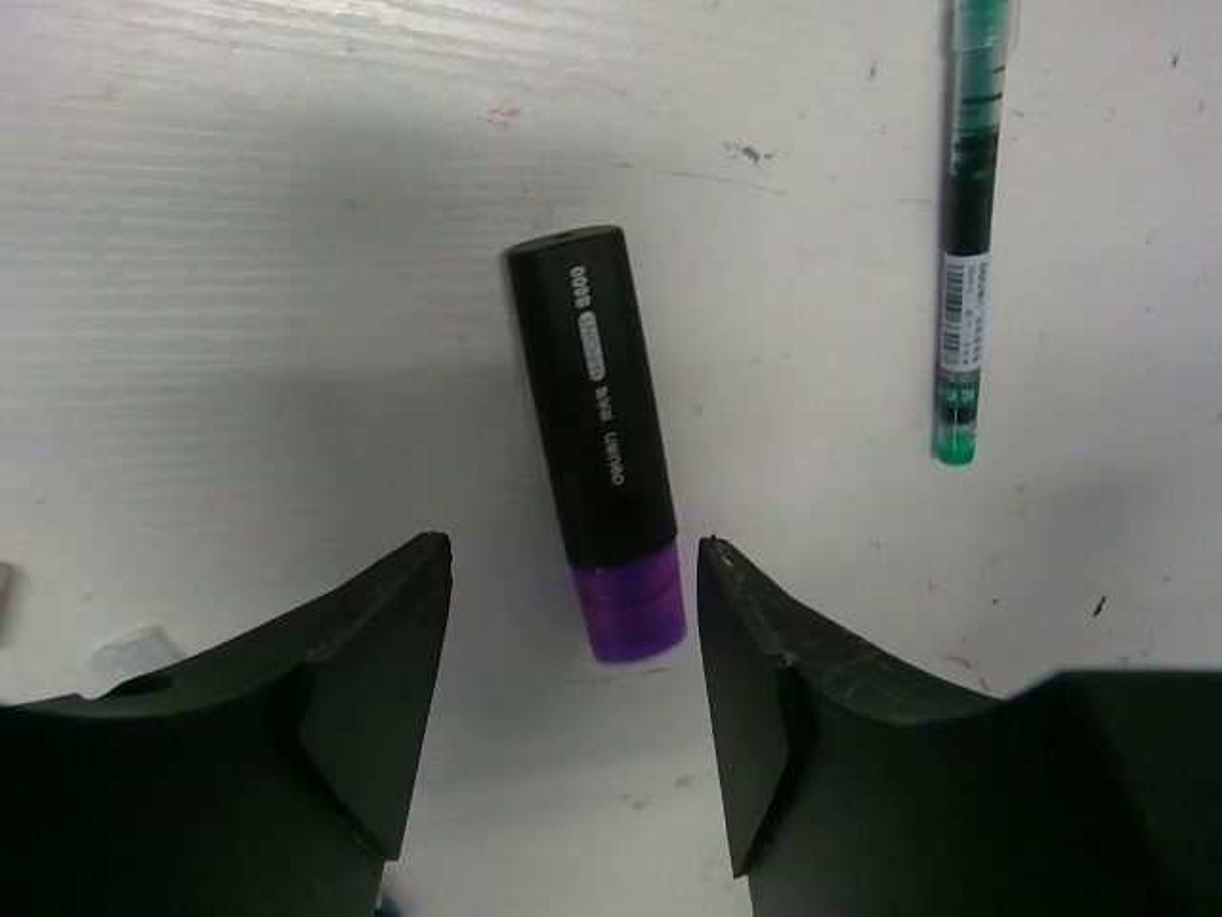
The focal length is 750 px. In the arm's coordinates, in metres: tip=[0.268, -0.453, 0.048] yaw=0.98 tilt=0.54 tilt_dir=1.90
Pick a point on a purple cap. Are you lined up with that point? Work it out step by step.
Purple cap: pixel (631, 608)
Where the gripper would land: (529, 482)
Gap right in the picture ≈ 0.019 m
Gap up in the picture ≈ -0.030 m
Picture right, in the arm's axes = (cos(yaw), sin(yaw)) = (cos(0.98), sin(0.98)) = (0.557, 0.830)
Picture up, in the arm's axes = (-sin(yaw), cos(yaw)) = (-0.830, 0.557)
Move = gap right × picture right + gap up × picture up = 0.019 × (0.557, 0.830) + (-0.030) × (-0.830, 0.557) = (0.035, -0.001) m
Goal = tip + move = (0.268, -0.453) + (0.035, -0.001) = (0.303, -0.454) m
Distance to move = √(0.035² + (-0.001)²) = 0.035 m
Lined up (within 0.02 m)? 0.035 ≥ 0.02, so no
